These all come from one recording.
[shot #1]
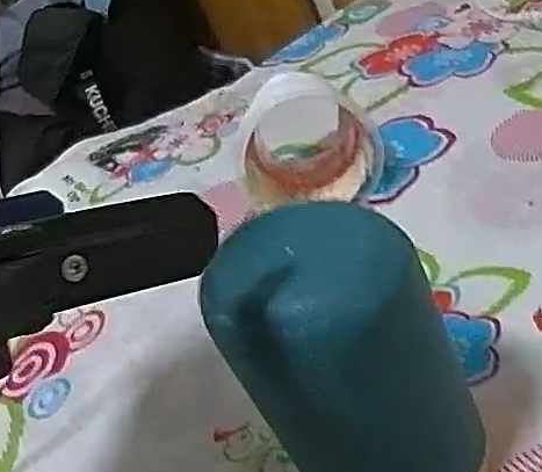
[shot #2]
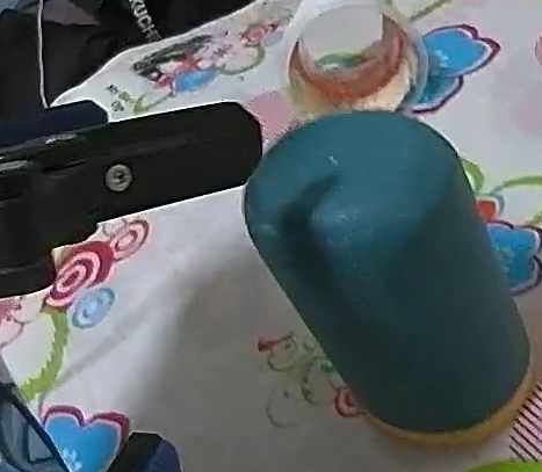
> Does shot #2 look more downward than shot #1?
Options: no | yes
yes
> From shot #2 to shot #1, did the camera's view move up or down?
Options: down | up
up
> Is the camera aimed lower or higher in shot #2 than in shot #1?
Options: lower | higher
lower
